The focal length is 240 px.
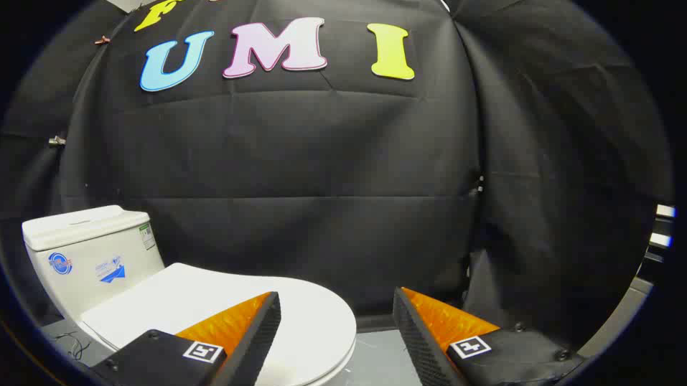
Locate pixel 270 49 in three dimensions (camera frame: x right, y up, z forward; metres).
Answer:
(-0.251, 0.585, 0.658)

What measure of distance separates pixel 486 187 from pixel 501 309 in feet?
1.734

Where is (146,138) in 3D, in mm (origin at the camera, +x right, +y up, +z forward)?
(-702, 229, 599)

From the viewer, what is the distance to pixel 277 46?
2.165 ft

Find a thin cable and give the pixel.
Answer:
(75, 348)

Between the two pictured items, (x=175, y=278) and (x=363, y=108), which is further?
(x=363, y=108)

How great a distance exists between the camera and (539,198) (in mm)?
543

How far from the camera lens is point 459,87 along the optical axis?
0.747 metres

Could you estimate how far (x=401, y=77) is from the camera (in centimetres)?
72.9

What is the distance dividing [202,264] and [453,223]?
0.900 metres

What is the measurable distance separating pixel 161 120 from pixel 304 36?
2.028 ft

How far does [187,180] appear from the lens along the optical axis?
643 mm

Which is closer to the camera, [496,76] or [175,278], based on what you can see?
[175,278]

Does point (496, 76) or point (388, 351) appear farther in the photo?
point (496, 76)

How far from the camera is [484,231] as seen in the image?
29.81 inches

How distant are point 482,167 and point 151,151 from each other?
3.958 ft

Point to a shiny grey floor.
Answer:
(374, 382)

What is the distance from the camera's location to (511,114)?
61.7 cm

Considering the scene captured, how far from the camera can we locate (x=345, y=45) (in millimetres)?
690
